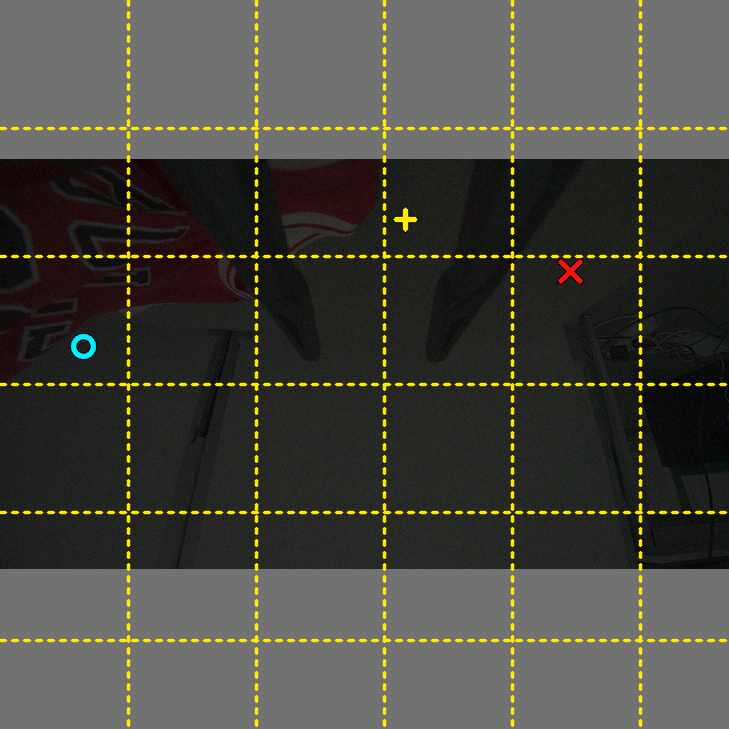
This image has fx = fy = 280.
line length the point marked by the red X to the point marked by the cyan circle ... 100cm
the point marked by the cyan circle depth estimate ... 67cm
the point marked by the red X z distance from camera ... 30cm
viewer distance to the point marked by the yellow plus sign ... 24cm
